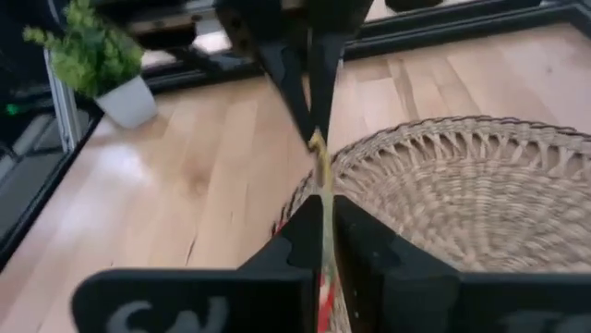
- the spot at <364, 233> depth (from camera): 7.5 centimeters
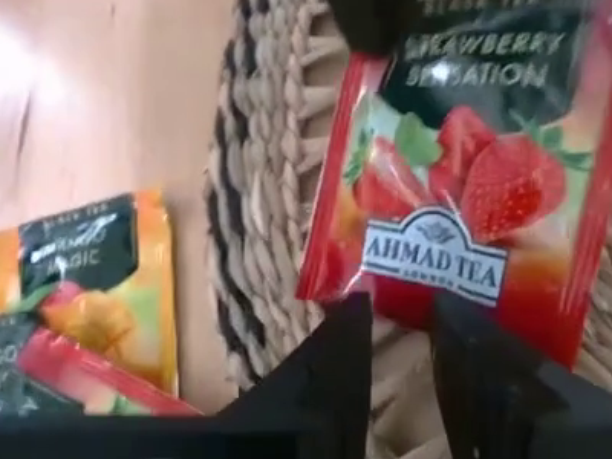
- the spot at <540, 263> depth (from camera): 9.8 centimeters
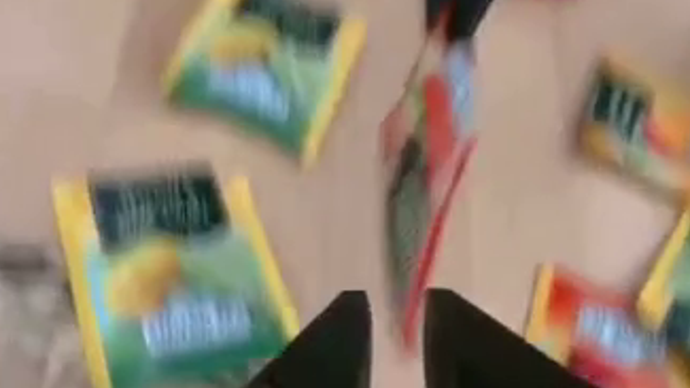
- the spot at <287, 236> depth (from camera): 23.5 centimeters
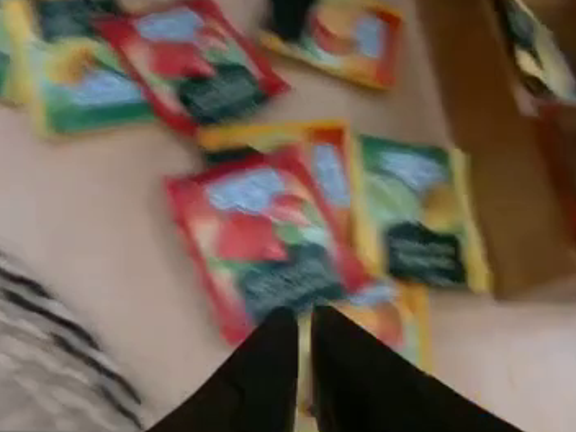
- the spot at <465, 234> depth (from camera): 25.2 centimeters
